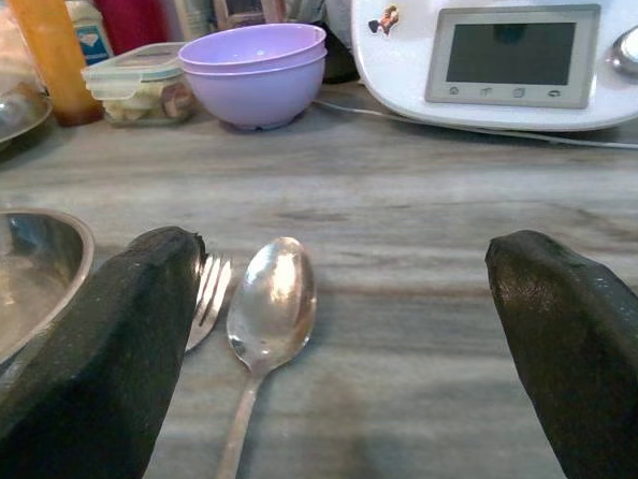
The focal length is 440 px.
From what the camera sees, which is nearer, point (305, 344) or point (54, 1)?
point (305, 344)

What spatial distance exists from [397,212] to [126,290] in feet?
0.745

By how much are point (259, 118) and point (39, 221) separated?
218 mm

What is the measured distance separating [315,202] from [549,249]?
0.220 m

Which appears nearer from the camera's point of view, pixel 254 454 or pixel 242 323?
pixel 254 454

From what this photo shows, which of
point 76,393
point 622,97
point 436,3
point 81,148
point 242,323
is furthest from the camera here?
point 81,148

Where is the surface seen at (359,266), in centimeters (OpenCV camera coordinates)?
(2.2, 1.4, 23.5)

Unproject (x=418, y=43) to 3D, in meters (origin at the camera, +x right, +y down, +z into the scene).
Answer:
(0.085, -0.168, 0.370)

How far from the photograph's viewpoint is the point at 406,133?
1.270 ft

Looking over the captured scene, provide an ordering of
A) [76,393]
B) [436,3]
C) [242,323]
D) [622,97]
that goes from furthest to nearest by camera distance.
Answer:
[436,3] → [622,97] → [242,323] → [76,393]

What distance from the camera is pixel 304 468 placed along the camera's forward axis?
14.7cm

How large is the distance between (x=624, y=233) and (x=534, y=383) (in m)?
0.206

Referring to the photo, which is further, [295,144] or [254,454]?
[295,144]

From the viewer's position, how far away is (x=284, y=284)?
0.640ft

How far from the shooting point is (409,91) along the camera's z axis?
1.203 ft

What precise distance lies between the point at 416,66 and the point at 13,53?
0.434m

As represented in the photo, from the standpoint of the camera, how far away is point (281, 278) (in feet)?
0.645

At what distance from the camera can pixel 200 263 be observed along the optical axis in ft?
0.332

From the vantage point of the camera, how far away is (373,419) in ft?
0.525

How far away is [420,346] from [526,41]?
0.922 feet

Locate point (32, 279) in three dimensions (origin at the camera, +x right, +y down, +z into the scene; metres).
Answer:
(-0.150, 0.021, 0.229)

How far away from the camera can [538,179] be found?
299 millimetres

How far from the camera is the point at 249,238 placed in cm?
26.7
